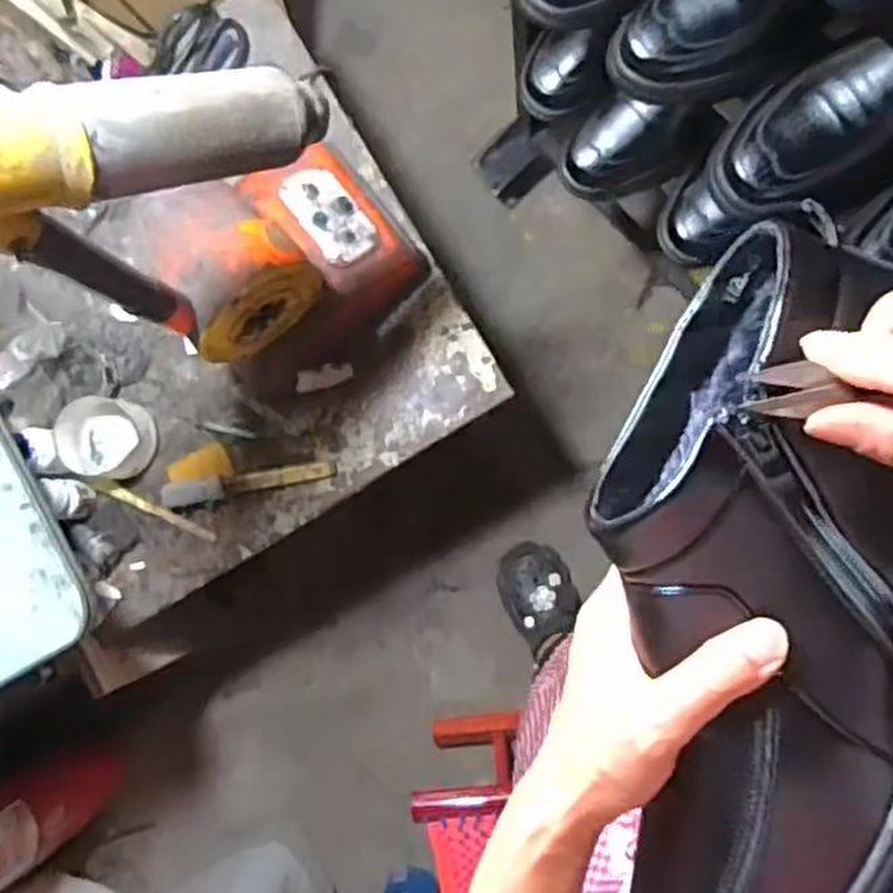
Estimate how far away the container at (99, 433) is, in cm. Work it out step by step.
Edges: (53, 436), (159, 437)
Actual span across the view ≈ 12.0 cm
Span in the image = √((159 - 53)² + (437 - 436)²) = 106 px
Focal length ≈ 810 px
Distance = focal length × actual span / span in the image = 810 × 12.0 / 106 = 91.7 cm
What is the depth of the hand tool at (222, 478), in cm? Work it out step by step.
Edges: (160, 497), (333, 462)
Actual span across the view ≈ 19.6 cm
Span in the image = √((333 - 160)² + (497 - 462)²) = 177 px
Distance = focal length × actual span / span in the image = 810 × 19.6 / 177 = 89.7 cm
